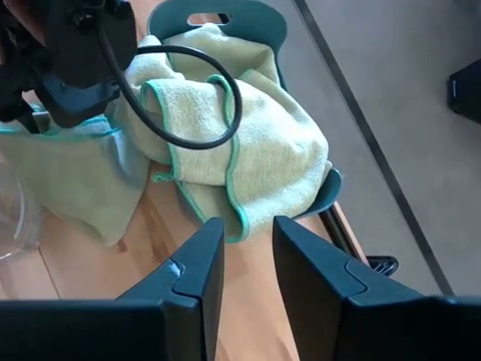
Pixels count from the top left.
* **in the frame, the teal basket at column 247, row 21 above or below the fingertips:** above
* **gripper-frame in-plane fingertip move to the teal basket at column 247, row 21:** right 17 mm, then up 99 mm
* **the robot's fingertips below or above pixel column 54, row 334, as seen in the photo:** above
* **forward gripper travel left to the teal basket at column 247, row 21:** 376 mm
